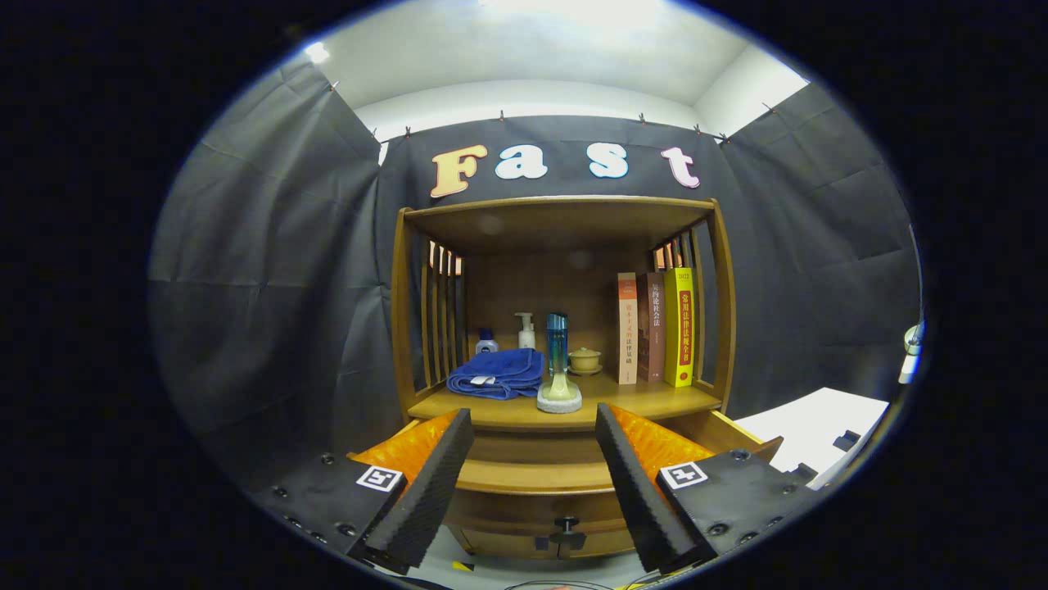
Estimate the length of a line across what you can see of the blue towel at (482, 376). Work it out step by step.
True size ≈ 20.5 cm
Edges: (447, 379), (545, 371)
Size in pixels = √((545 - 447)² + (379 - 371)²) = 98 px
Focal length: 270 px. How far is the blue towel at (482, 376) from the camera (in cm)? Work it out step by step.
Distance = focal length × true size / size in pixels = 270 × 20.5 / 98 = 56.5 cm
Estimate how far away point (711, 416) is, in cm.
34.5
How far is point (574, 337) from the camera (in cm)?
73.9
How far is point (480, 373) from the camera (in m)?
0.525
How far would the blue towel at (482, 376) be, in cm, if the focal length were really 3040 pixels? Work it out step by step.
Distance = focal length × true size / size in pixels = 3040 × 20.5 / 98 = 635.9 cm
